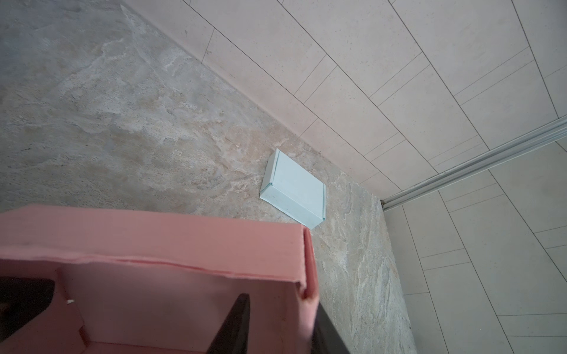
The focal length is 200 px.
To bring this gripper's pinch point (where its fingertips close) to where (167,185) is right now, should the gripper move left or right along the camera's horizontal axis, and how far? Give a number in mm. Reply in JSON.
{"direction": "left", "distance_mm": 163}

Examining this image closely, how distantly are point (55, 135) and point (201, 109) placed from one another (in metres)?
0.230

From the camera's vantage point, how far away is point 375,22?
1.385ft

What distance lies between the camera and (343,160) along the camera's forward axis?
2.304 ft

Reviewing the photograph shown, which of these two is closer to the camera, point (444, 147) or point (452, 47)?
point (452, 47)

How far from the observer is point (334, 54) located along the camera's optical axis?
47.3cm

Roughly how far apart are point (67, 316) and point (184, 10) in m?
0.555

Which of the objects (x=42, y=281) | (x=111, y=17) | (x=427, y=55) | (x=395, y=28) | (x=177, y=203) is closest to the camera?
(x=42, y=281)

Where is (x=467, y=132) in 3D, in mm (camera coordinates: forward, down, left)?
(573, -156, -559)

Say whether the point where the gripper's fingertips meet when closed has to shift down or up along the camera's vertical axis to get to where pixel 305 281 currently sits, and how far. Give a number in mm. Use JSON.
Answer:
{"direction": "up", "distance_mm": 17}

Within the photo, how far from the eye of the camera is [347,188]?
0.666m

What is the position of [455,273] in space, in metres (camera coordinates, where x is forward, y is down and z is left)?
(0.567, 0.222, -0.522)

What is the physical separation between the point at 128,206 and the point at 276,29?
0.452 m

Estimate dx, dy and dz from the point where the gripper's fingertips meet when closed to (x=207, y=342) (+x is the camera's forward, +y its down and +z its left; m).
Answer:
(0.056, 0.057, 0.048)

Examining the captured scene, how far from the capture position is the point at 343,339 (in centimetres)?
38.6

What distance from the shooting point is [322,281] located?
41.8cm

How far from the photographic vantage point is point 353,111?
0.569 meters

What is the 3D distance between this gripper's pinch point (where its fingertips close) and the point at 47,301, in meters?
0.128

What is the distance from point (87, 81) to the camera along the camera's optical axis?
1.003 feet

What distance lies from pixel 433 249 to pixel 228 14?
2.746 ft

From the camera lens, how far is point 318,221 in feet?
1.461

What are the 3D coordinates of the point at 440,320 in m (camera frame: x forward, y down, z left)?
(0.549, 0.335, -0.465)

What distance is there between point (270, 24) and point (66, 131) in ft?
1.388

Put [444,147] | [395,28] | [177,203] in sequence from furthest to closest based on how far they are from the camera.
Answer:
[444,147], [395,28], [177,203]

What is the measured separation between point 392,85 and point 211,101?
0.453 meters

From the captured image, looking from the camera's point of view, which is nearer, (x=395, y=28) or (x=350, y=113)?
(x=395, y=28)

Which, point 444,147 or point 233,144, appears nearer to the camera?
point 233,144
